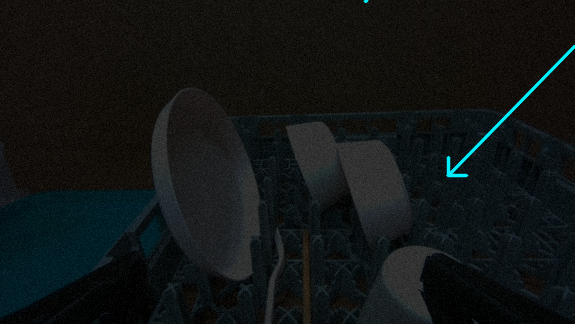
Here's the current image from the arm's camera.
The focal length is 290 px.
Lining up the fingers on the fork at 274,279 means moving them 0 inches to the left and 5 inches down.
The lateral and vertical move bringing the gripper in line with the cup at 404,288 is 3 inches to the right and 2 inches down.
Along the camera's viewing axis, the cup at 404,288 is 6 inches out.
